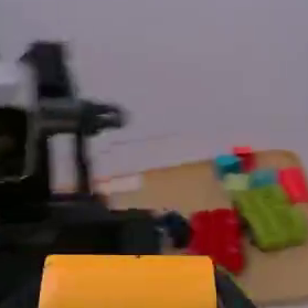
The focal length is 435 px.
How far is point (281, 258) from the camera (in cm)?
46.8
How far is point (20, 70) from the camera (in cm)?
15.3
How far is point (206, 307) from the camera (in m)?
0.079
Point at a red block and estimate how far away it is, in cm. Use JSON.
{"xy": [216, 241], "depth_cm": 48.1}
